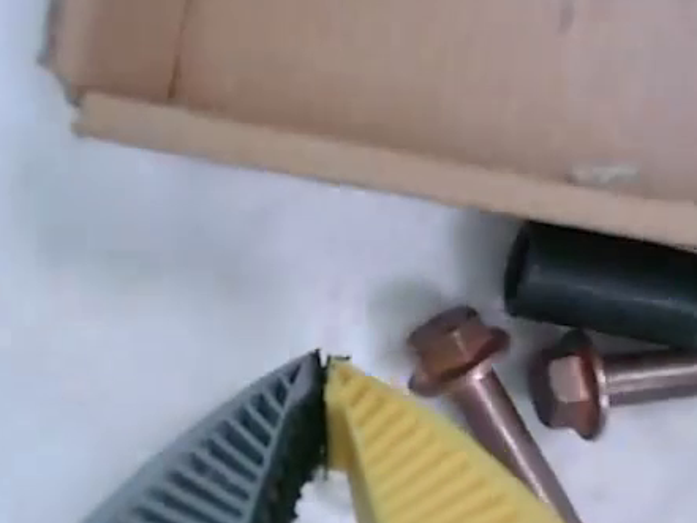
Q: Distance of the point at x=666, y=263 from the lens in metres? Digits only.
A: 0.192
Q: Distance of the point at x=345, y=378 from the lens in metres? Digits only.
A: 0.130
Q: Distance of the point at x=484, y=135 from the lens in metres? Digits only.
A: 0.204
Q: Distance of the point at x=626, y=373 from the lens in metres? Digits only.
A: 0.201
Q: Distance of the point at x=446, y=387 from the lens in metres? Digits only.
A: 0.186
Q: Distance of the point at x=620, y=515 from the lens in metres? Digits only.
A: 0.203
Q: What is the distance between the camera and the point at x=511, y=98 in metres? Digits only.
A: 0.205
